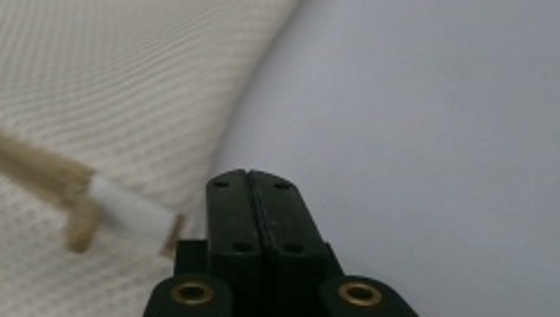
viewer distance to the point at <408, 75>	7 in
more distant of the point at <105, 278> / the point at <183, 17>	the point at <183, 17>
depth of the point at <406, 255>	6 in
